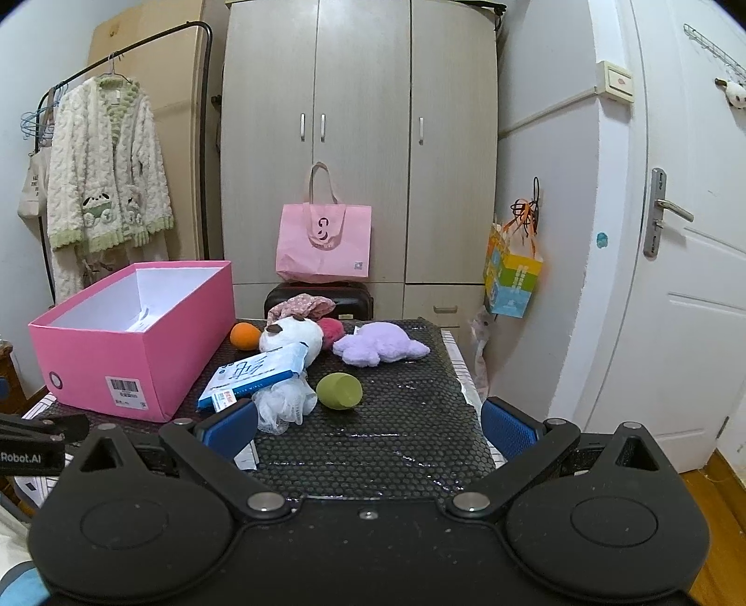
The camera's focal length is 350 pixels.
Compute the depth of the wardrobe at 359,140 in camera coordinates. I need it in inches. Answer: 44.1in
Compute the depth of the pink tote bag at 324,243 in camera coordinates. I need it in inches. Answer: 44.6in
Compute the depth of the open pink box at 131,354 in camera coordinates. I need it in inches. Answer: 11.2in
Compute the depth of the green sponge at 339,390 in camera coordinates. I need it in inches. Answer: 14.0in
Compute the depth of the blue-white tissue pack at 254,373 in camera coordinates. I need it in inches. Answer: 14.0in
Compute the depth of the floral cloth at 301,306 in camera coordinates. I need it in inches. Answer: 18.7in
